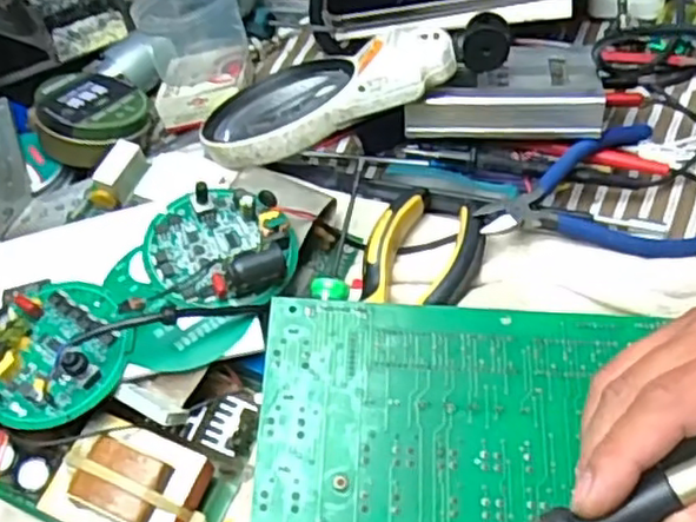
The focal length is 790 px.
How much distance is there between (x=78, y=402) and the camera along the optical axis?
33.6 cm

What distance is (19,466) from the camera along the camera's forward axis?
0.341 metres

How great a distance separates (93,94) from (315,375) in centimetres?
24.9

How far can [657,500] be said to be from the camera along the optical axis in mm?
267

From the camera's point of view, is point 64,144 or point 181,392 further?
point 64,144

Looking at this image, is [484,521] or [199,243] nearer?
[484,521]

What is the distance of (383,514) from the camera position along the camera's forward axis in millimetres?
313

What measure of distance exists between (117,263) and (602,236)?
236mm

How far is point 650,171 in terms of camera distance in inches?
16.78

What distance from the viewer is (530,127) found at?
42.1 cm

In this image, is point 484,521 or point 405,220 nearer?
point 484,521

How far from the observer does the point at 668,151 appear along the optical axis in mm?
438

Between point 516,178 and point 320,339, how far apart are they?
0.156 metres

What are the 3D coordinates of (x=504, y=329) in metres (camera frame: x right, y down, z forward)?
(0.070, 0.030, 0.351)

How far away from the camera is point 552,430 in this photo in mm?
330

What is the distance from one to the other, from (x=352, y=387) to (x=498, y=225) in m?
0.113

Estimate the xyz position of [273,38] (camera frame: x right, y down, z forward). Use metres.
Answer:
(-0.051, -0.153, 0.542)

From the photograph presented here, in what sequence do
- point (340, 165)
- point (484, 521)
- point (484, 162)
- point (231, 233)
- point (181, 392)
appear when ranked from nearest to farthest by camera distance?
point (484, 521) → point (181, 392) → point (231, 233) → point (484, 162) → point (340, 165)

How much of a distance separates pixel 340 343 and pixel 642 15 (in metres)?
0.311

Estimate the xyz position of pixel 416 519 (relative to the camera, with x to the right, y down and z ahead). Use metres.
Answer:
(0.027, 0.102, 0.313)

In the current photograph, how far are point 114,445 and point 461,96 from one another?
9.59 inches

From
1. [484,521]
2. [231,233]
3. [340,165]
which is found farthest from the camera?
[340,165]

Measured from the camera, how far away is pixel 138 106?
480 mm
